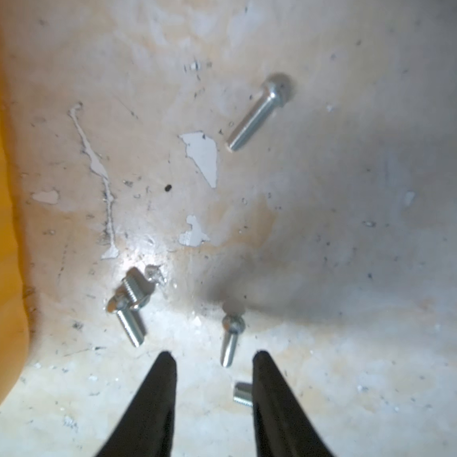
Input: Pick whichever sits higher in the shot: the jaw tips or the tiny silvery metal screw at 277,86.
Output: The tiny silvery metal screw at 277,86 is higher in the shot.
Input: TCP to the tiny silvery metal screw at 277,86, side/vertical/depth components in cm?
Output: Estimate: 2.2cm to the right, 8.4cm up and 3.8cm forward.
